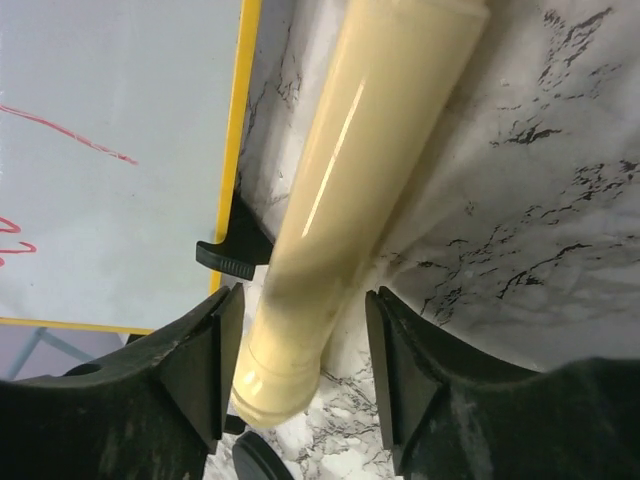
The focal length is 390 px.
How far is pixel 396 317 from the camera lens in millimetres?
108

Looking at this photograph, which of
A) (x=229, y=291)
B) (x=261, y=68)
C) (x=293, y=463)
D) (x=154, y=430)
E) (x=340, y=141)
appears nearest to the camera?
(x=154, y=430)

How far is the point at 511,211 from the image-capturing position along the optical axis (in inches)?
4.23

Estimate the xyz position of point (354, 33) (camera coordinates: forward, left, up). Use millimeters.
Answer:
(99, -8, 53)

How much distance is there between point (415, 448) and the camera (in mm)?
85

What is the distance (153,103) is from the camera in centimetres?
14.3

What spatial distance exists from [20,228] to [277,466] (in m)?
0.26

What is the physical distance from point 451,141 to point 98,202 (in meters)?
0.15

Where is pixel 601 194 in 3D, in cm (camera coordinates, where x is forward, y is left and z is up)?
(9.0, -6.5, 1.1)

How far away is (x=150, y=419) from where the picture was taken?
73 millimetres

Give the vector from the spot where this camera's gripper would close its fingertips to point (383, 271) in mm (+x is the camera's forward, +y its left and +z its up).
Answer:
(6, -30, 8)

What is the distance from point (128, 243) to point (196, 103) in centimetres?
9.4

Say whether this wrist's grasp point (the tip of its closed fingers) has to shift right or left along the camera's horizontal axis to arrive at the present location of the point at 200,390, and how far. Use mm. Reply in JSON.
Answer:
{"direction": "left", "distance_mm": 26}

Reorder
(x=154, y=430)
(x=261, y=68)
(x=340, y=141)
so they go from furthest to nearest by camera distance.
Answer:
(x=261, y=68) → (x=340, y=141) → (x=154, y=430)

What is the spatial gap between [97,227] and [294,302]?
0.368 feet

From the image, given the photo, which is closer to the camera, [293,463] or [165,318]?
[165,318]

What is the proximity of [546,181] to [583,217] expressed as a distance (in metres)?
0.01

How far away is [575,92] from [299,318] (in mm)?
114

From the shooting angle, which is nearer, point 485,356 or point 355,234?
point 485,356

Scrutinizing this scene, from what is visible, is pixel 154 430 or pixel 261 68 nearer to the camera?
pixel 154 430

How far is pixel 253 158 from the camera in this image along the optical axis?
194mm

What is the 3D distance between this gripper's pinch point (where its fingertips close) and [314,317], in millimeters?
11

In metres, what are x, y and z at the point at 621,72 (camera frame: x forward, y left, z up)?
(0.080, -0.062, 0.035)

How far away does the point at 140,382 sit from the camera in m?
0.07

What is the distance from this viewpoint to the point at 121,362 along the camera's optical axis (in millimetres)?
77

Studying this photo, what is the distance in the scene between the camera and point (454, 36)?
3.64 inches

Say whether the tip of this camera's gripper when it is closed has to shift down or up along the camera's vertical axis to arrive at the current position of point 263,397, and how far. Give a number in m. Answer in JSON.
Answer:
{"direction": "down", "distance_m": 0.054}
